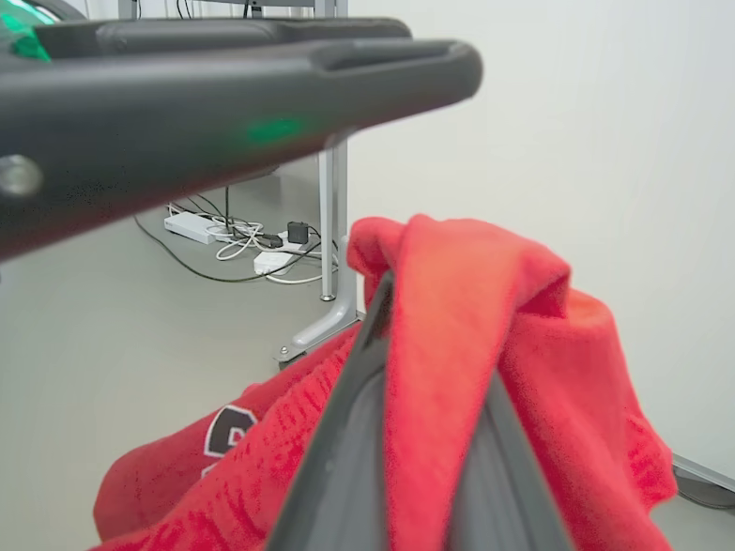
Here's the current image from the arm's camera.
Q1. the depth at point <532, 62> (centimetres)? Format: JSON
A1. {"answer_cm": 57.9}

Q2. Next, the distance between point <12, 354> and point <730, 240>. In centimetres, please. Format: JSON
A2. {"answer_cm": 128.3}

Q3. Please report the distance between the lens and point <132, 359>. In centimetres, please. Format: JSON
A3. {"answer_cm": 98.9}

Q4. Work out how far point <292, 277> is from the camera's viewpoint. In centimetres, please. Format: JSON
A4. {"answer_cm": 129.3}

